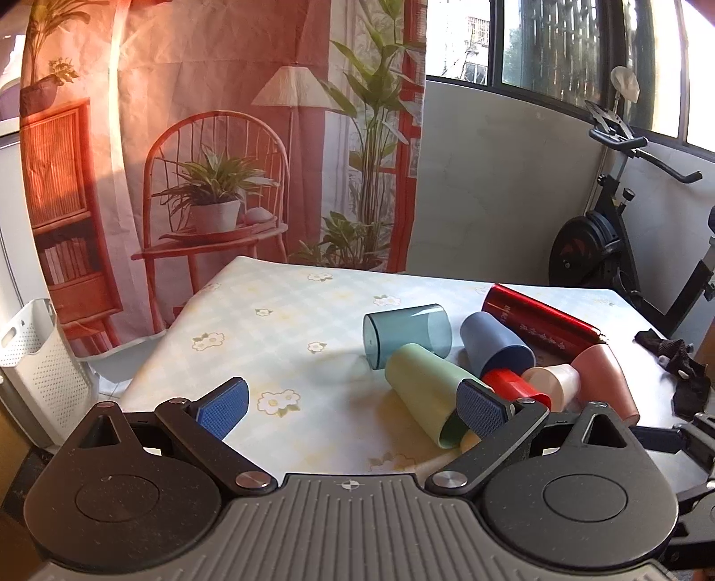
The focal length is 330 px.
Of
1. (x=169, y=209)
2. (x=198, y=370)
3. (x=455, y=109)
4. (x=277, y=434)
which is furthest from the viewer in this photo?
(x=455, y=109)

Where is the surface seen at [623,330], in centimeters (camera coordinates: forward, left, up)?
(48.8, -52.8, -5.4)

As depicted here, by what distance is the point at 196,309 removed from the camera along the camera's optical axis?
48.6 cm

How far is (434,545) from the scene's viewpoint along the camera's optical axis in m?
0.04

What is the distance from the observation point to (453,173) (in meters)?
1.42

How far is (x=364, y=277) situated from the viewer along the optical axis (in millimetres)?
618

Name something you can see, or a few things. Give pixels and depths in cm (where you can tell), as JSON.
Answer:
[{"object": "exercise bike", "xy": [603, 242], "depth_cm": 105.1}, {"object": "table", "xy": [277, 322], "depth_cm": 47.1}, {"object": "white basket", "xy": [31, 353]}]

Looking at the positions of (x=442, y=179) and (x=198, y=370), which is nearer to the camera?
(x=198, y=370)

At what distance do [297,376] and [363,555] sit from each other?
0.35 meters

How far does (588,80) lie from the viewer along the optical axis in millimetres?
1234

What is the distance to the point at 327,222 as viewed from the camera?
3.479 feet

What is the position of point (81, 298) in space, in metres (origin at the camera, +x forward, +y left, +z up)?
(0.684, 0.726, 0.009)

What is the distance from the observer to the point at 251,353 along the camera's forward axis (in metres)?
0.41

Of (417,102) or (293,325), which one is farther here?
(417,102)

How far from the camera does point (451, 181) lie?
144.0cm

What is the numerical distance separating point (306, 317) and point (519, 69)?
1658 mm

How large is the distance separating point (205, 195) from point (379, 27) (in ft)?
2.49

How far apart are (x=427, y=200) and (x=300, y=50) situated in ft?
3.10
